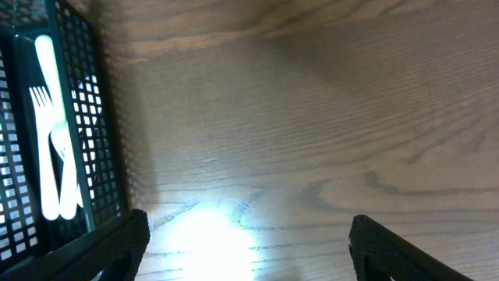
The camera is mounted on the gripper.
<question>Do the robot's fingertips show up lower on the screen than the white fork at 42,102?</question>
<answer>Yes.</answer>
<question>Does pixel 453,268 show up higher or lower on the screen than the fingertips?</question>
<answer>In the picture, pixel 453,268 appears lower than the fingertips.</answer>
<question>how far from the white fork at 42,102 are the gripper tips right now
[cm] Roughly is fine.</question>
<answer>Distance is 32 centimeters.</answer>
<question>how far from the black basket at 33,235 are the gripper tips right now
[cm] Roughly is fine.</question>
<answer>Distance is 33 centimeters.</answer>
